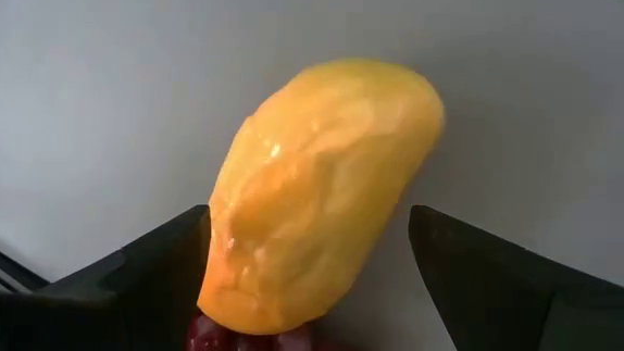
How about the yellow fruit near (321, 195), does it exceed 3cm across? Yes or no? Yes
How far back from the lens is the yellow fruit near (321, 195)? 9.9cm
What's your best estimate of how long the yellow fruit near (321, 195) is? 9.8cm
